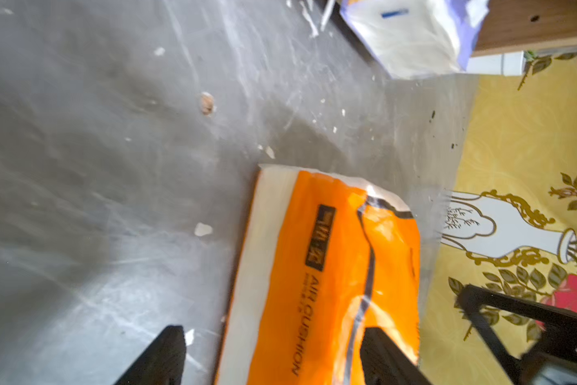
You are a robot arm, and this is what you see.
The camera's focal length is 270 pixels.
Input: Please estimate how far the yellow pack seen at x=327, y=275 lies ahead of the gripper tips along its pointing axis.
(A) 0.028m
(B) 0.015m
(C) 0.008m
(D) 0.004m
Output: (A)
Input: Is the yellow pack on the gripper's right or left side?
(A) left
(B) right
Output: (B)
